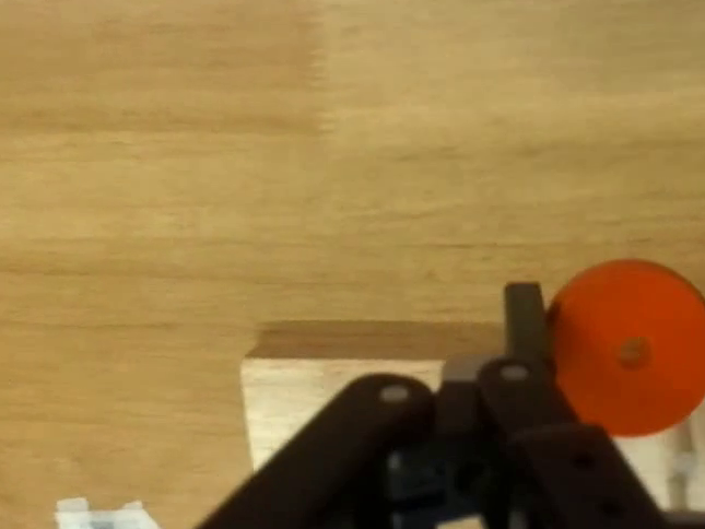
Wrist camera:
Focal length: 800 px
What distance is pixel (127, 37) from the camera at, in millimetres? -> 268
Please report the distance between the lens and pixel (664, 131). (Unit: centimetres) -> 22.4
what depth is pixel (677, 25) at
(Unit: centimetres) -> 21.6
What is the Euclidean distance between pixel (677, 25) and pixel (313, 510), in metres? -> 0.182
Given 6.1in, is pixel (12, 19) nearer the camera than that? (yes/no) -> no
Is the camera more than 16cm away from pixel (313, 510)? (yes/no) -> no
